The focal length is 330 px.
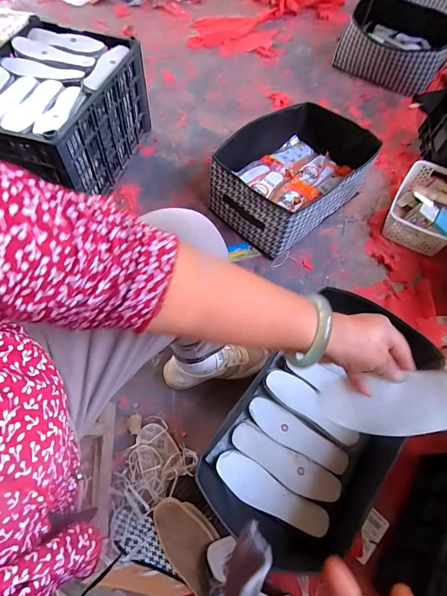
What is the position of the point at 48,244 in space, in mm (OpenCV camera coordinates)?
(-103, -32, 195)

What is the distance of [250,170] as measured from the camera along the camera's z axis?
1031 millimetres

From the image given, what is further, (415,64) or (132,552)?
(415,64)

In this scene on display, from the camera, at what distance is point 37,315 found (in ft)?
0.730

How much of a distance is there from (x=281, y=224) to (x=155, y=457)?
0.600 metres

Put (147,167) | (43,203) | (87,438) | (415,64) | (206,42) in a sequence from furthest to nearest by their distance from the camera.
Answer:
(206,42), (415,64), (147,167), (87,438), (43,203)

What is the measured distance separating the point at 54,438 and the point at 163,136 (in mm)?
1207

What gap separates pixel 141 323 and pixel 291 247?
741 millimetres

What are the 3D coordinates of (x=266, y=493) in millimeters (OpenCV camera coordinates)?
(86, 390, 660)

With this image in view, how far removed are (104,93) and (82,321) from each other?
86.2cm

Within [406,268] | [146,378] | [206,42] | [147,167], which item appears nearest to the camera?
[146,378]

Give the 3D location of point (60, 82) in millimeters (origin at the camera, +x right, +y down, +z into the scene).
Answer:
(-441, -584, 896)

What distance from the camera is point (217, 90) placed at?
1342 millimetres

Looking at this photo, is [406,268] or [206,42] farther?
[206,42]

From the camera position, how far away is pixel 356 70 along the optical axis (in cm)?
142.9

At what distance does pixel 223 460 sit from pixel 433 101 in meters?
1.614

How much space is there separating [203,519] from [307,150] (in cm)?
107.2

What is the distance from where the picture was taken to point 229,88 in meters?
1.343

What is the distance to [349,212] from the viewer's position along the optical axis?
1.061 meters

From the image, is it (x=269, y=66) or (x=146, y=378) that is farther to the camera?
(x=269, y=66)

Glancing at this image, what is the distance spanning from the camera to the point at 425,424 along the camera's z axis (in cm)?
33.9

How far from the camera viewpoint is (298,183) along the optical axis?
983mm

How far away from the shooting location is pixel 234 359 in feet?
2.404
